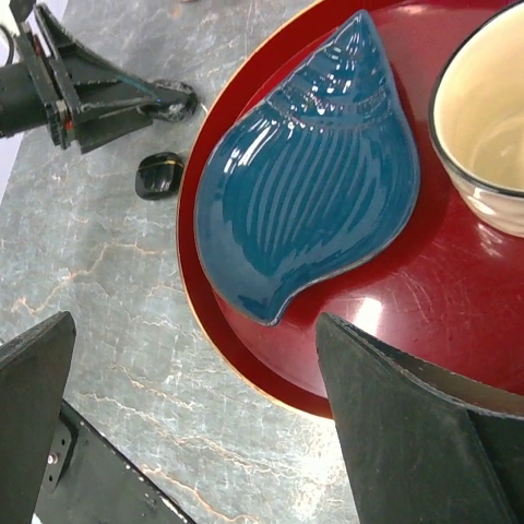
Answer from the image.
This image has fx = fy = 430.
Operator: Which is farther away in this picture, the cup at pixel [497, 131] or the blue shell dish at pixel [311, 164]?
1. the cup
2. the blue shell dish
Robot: 2. the blue shell dish
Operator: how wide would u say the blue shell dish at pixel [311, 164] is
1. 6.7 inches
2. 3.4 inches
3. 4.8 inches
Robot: 1. 6.7 inches
